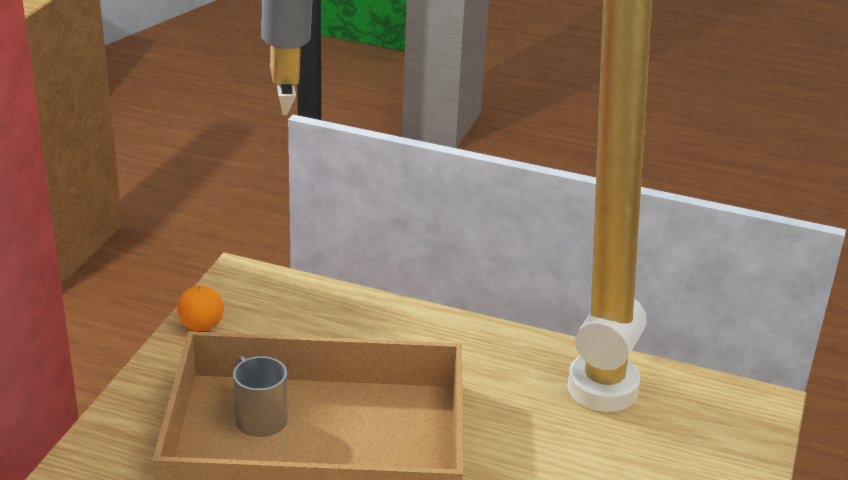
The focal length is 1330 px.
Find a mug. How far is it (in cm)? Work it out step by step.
Pixel: (260, 395)
Edge pixels: (259, 356), (261, 436)
Size in pixels = √((261 − 259)² + (436 − 356)²) = 80 px
Physical size ≈ 10.7 cm
Distance = focal length × physical size / size in pixels = 1330 × 10.7 / 80 = 177.9 cm
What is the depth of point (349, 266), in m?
2.44
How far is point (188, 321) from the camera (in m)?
1.94
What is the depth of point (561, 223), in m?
2.24
